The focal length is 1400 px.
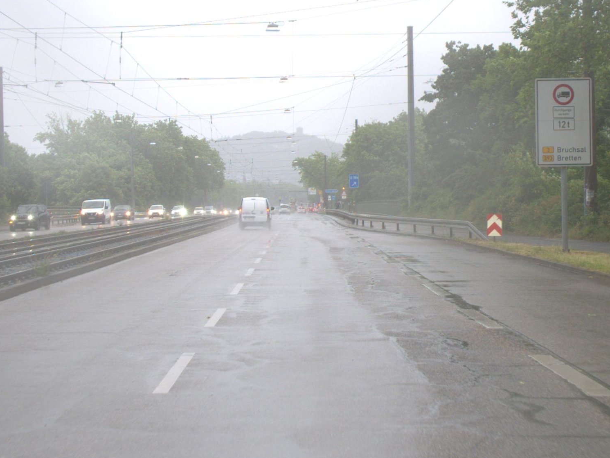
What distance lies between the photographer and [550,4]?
1782 inches

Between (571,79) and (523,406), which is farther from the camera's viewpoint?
(571,79)

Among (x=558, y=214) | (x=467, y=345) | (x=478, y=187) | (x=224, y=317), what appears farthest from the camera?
(x=478, y=187)

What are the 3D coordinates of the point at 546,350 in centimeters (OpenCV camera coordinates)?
(253, 126, 1464)

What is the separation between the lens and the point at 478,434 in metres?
9.40

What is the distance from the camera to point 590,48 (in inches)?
1659

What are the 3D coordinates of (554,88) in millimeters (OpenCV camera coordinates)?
(6729, -3758, 37663)

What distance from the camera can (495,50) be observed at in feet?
259

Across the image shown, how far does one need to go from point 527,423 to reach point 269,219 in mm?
66085

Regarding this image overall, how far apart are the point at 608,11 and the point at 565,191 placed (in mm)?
17680

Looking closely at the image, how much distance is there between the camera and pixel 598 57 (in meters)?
42.7

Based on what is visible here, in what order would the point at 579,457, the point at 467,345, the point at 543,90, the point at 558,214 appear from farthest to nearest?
the point at 558,214, the point at 543,90, the point at 467,345, the point at 579,457

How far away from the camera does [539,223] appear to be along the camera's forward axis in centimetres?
5791

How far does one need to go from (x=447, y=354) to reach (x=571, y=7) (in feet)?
98.8

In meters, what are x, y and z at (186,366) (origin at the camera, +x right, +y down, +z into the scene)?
(-1.09, 1.26, 12.95)

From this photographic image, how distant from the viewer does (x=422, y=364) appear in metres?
13.2

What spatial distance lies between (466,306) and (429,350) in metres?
6.10

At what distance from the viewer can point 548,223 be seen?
2263 inches

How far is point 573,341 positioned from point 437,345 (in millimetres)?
1605

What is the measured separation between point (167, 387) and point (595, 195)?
4279 cm

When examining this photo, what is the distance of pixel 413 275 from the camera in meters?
28.9

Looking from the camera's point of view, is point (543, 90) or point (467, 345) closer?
point (467, 345)

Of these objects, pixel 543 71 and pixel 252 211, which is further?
pixel 252 211
